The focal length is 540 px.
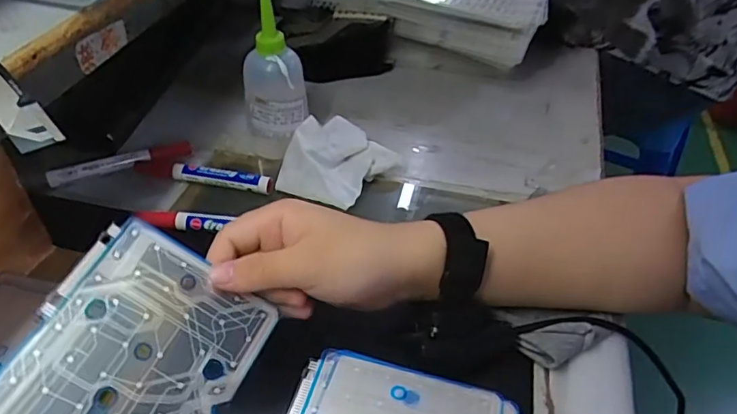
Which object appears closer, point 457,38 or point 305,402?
point 305,402

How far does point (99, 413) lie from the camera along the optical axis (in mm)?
271

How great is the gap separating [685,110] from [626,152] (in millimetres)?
182

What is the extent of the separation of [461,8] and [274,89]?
0.868ft

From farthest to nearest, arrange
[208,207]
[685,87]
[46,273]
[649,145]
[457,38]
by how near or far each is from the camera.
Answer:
[649,145] → [685,87] → [457,38] → [208,207] → [46,273]

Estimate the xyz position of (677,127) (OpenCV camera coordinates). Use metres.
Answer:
(0.865, -0.223, 1.610)

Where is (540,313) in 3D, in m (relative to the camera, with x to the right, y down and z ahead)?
(0.124, 0.077, 0.401)

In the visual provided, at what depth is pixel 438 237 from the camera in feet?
1.15

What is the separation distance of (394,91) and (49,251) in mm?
457

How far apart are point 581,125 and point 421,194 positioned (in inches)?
9.16

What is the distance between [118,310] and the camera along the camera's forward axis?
295 millimetres

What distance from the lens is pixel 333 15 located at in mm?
671

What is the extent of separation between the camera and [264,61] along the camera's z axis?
508mm

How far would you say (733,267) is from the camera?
335 millimetres

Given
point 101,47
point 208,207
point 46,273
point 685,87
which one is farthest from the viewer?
point 685,87

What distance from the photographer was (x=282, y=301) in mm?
332

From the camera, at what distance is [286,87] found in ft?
1.69

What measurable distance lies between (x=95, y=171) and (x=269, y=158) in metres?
0.17

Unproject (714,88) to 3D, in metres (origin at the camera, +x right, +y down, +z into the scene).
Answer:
(0.818, -0.280, 1.369)

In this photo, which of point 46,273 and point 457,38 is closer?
point 46,273

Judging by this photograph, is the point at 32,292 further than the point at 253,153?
No

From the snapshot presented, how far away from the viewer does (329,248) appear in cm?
32.2

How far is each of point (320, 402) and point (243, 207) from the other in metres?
0.26
